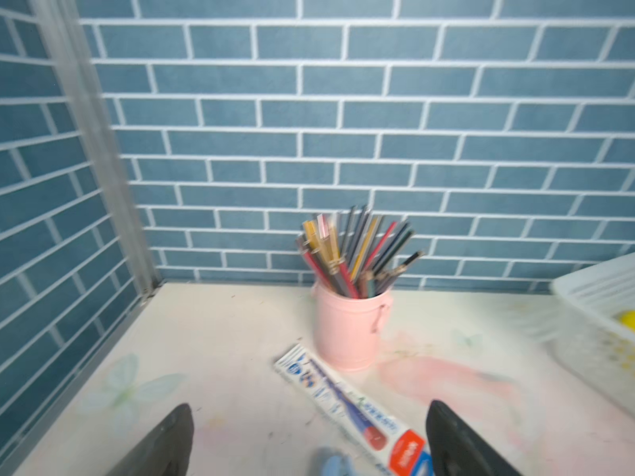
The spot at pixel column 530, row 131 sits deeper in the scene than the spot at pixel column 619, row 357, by 100 mm.
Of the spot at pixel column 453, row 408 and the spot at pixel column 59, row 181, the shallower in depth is the spot at pixel column 453, row 408.
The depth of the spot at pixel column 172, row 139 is 416 mm.
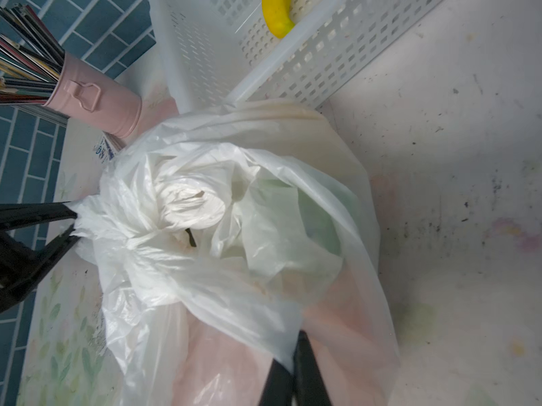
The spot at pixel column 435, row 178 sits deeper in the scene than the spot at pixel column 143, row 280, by 51 mm.
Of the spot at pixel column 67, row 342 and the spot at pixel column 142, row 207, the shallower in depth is the spot at pixel column 142, row 207.
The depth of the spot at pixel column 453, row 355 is 147 mm.
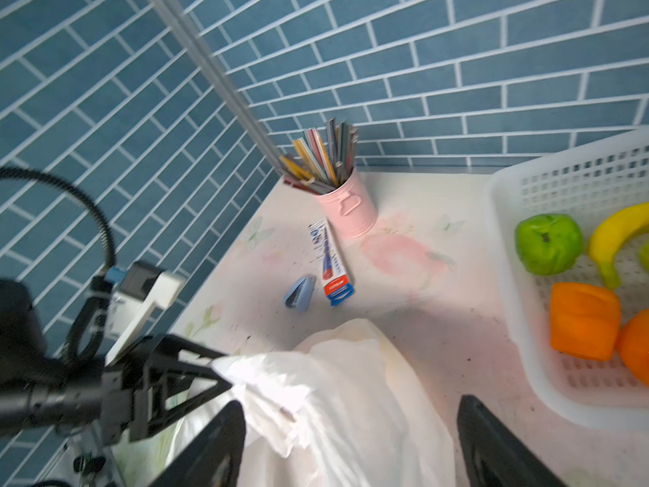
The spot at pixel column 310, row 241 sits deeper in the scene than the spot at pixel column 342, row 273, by 118 mm.
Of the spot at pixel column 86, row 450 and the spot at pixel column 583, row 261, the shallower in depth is the spot at pixel column 583, row 261.
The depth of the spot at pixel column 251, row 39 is 575 mm.
